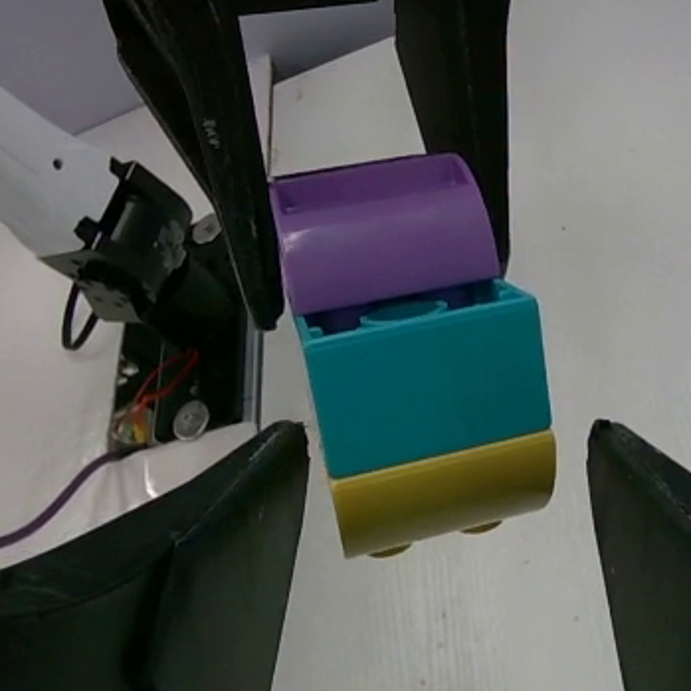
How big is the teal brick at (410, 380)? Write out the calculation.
Actual span ≈ 3.1 cm
Edges: (313, 398), (543, 356)
Span in pixels = √((543 − 313)² + (398 − 356)²) = 234 px
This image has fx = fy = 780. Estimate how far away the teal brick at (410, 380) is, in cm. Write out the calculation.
Distance = focal length × actual span / span in pixels = 780 × 3.1 / 234 = 10.3 cm
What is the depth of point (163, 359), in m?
0.584
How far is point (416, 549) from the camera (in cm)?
44.9
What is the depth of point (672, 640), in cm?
9.1
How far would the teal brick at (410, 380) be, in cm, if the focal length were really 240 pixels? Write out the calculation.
Distance = focal length × actual span / span in pixels = 240 × 3.1 / 234 = 3.2 cm
